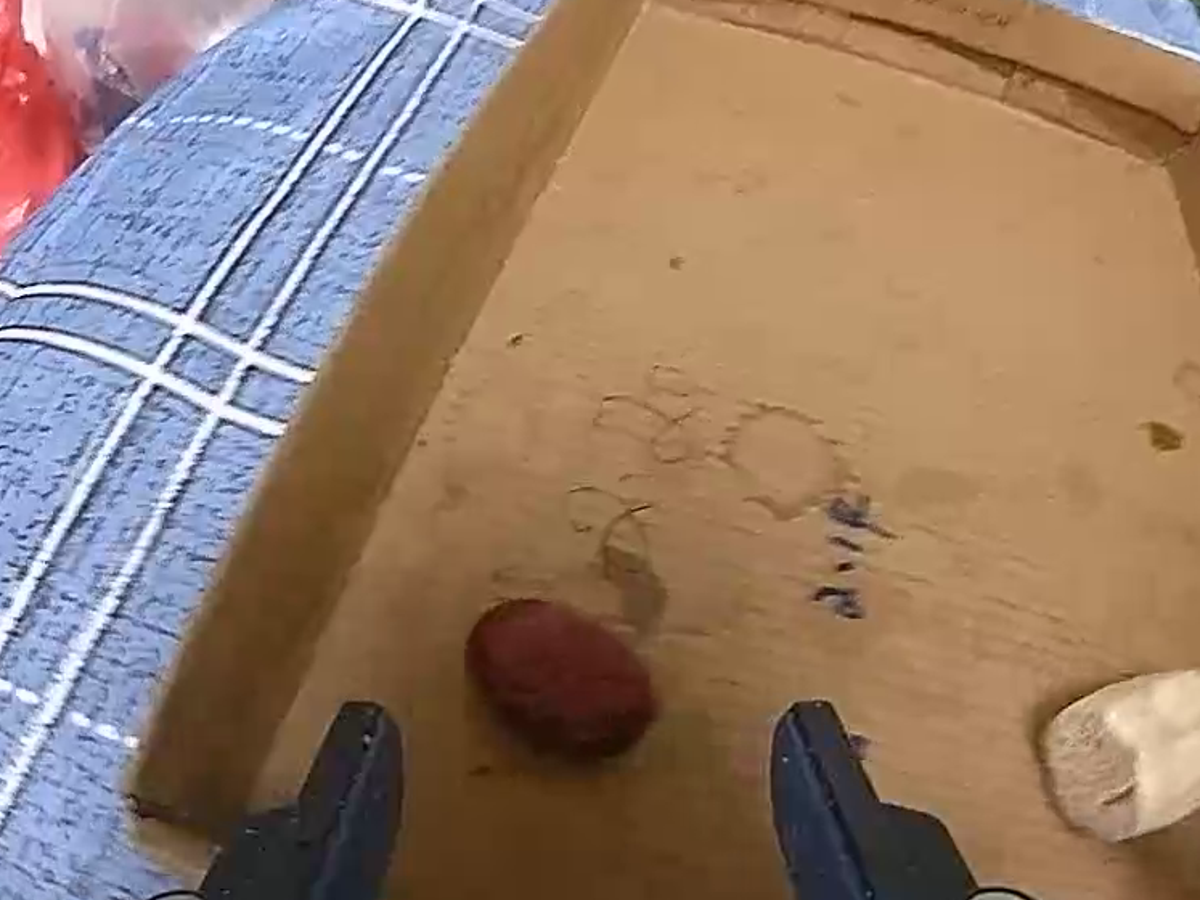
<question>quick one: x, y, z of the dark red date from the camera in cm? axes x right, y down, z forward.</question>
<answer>[-0.4, 3.3, 15.2]</answer>
